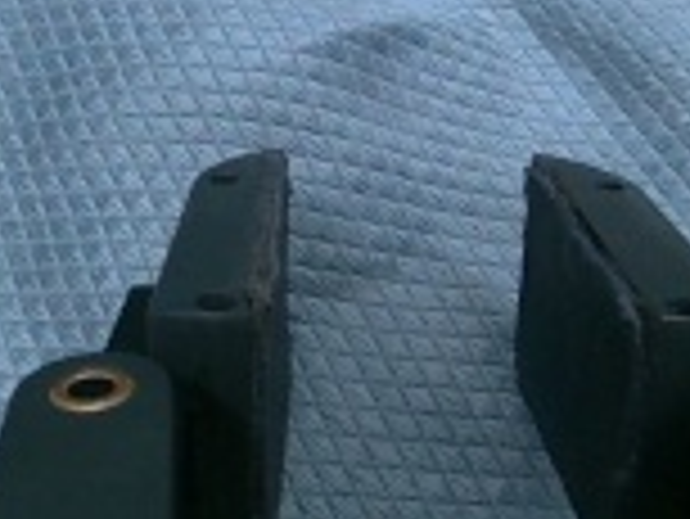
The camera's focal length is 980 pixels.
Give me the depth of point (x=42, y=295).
roughly 9.6 cm
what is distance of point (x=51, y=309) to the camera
roughly 9.6 cm
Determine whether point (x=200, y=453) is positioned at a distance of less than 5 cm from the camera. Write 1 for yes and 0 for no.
0
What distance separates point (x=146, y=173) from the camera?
roughly 10.1 cm
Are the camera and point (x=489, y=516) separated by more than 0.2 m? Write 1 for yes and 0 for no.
0
